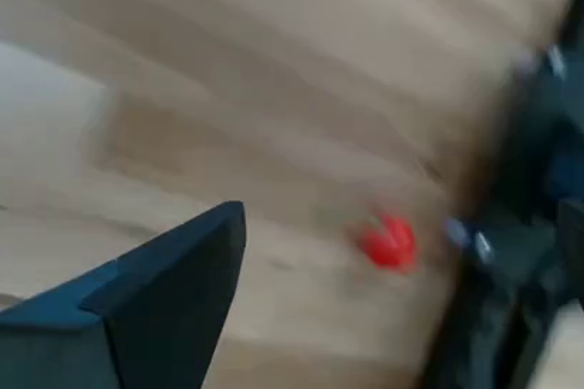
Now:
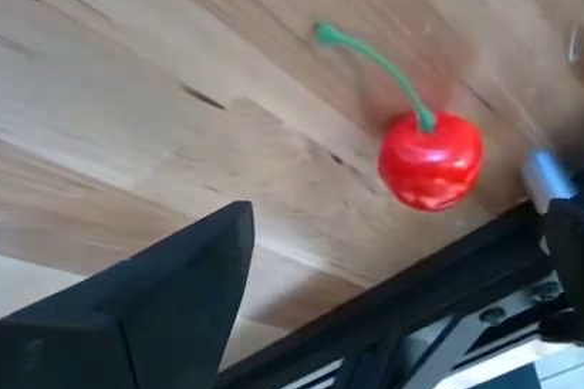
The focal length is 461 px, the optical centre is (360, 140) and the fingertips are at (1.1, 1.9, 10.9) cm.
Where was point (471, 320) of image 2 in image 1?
[477, 343]
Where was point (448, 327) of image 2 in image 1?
[466, 358]
